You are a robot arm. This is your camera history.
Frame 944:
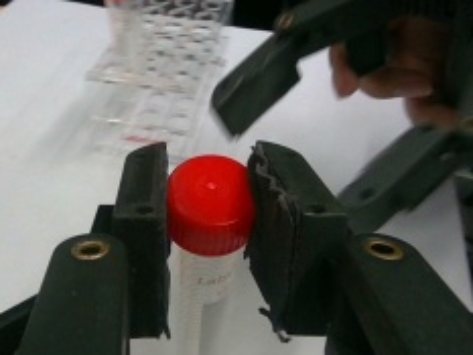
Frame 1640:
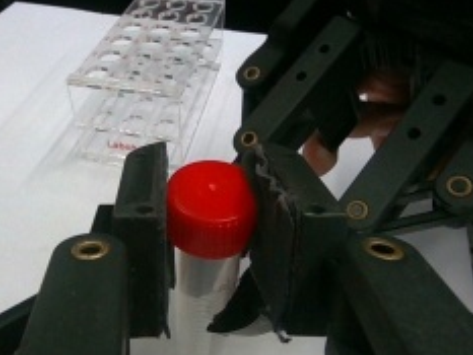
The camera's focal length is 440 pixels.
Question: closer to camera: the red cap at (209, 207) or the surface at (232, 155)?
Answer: The red cap at (209, 207).

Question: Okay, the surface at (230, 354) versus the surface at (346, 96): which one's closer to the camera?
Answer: The surface at (346, 96).

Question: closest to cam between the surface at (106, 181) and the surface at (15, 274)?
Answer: The surface at (15, 274).

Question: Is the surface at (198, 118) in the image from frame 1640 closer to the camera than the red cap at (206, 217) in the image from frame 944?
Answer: No.

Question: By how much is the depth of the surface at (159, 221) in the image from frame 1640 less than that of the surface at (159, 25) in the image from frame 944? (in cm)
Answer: 28.8 centimeters.

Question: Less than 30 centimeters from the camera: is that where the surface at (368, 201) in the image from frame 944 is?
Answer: Yes.

